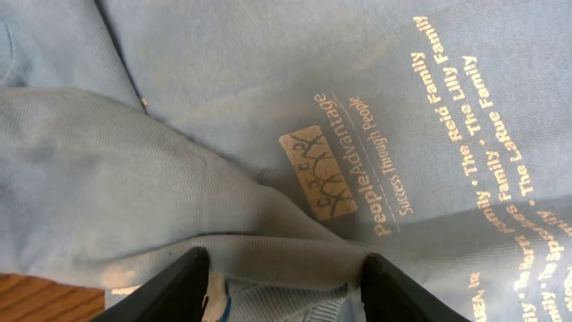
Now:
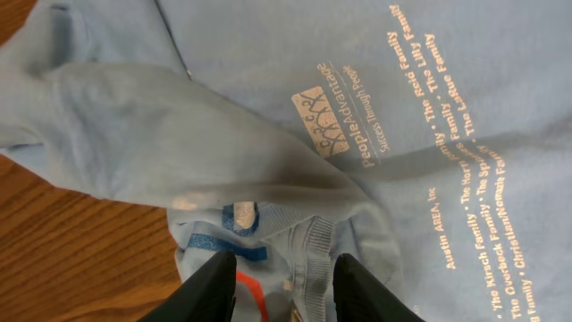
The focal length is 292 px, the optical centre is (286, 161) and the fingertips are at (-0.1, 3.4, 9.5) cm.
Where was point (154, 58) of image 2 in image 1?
[93, 83]
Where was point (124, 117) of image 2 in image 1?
[38, 162]
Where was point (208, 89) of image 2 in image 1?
[167, 126]
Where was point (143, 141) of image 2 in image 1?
[67, 195]
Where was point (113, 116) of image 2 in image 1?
[22, 161]
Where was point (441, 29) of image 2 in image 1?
[486, 49]
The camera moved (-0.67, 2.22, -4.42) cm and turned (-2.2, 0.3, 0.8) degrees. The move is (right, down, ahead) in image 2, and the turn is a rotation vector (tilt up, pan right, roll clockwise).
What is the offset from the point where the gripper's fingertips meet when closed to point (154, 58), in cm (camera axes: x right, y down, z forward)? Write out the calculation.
In image 1: (93, 83)
Lens distortion: small
With the camera's turn undone = (93, 83) rotated by (2.2, -0.3, -0.8) degrees = (87, 73)
Shift in x = 87 − 154 = -67 px
Pixels from centre = 87 − 286 = -199 px
Depth = (focal length × move right − pixels from centre × move ahead) / shift = (292 × (-0.67) − (-199) × (-4.42)) / (-67) = (-195.64 − 879.58) / (-67) = -1075.22 / (-67) = 16.0 cm
Right of the camera ≈ -7.4 cm
Down from the camera ≈ -5.8 cm
Offset = (right, down, depth) − fingertips = (-7.4, -5.8, 16.0) − (-0.1, 3.4, 9.5) = (-7.3, -9.2, 6.5) cm
Between the fingers? no
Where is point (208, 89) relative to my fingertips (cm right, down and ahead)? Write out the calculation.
In image 1: (167, 126)
Lens distortion: small
With the camera's turn undone = (167, 126) rotated by (2.2, -0.3, -0.8) degrees = (164, 116)
Shift in x = 164 − 208 = -44 px
Pixels from centre = 164 − 286 = -122 px
Depth = (focal length × move right − pixels from centre × move ahead) / shift = (292 × (-0.67) − (-122) × (-4.42)) / (-44) = (-195.64 − 539.24) / (-44) = -734.88 / (-44) = 16.7 cm
Right of the camera = (x − centre x) × depth / focal length = (208 − 286) × 16.7 / 292 = -4.5 cm
Down from the camera = (y − centre y) × depth / focal length = (89 − 161) × 16.7 / 292 = -4.1 cm
Offset = (right, down, depth) − fingertips = (-4.5, -4.1, 16.7) − (-0.1, 3.4, 9.5) = (-4.4, -7.5, 7.2) cm
Between the fingers? no
